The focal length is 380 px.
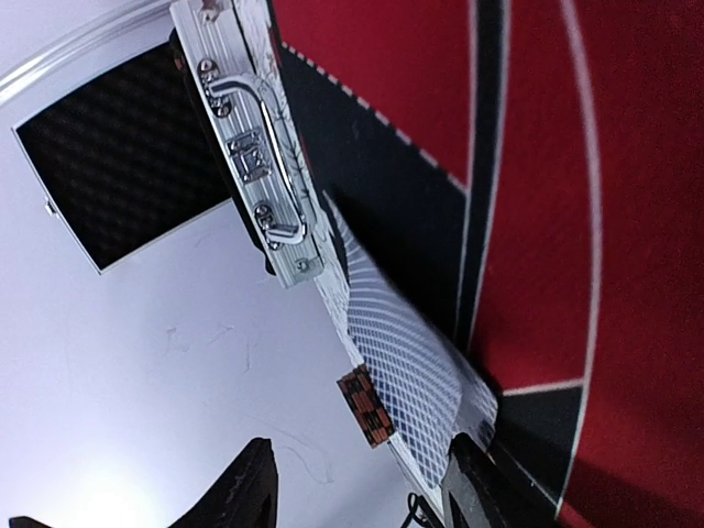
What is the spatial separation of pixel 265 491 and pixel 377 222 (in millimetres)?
78

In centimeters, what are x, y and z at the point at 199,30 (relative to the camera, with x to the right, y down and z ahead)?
(-8.3, -12.4, 16.3)

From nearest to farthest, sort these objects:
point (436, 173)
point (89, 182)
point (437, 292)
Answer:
point (436, 173) → point (437, 292) → point (89, 182)

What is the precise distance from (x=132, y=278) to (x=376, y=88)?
18.75 inches

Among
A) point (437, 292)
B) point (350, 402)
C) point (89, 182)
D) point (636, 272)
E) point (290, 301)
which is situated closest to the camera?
point (636, 272)

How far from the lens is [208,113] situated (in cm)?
18.7

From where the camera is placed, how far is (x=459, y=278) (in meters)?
0.068

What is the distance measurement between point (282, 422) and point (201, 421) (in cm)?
11.5

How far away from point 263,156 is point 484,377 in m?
0.182

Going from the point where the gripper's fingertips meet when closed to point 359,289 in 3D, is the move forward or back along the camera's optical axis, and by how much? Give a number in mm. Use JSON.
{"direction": "forward", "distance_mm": 22}

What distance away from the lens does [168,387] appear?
1.484ft

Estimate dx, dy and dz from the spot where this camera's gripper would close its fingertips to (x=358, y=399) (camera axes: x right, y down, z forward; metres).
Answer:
(0.001, 0.011, 0.072)

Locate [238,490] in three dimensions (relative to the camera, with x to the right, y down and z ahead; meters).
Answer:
(-0.024, 0.048, 0.067)

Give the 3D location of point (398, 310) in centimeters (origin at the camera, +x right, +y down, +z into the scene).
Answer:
(1.1, 1.2, 9.2)

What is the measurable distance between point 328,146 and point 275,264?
15.5cm

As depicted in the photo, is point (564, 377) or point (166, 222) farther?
point (166, 222)

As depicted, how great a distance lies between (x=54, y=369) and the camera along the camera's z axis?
0.407 metres

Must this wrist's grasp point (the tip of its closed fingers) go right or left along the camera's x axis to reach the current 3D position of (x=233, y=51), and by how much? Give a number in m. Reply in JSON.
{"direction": "left", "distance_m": 0.067}

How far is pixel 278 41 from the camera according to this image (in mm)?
107

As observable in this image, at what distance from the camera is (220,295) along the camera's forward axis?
462mm

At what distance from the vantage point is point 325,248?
0.760 ft

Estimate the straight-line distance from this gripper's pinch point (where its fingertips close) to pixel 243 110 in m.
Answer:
0.181

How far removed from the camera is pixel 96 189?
1.127 feet

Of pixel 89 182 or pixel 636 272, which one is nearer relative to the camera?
pixel 636 272

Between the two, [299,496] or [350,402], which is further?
[299,496]

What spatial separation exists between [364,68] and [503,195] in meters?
0.038

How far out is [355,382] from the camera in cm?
17.0
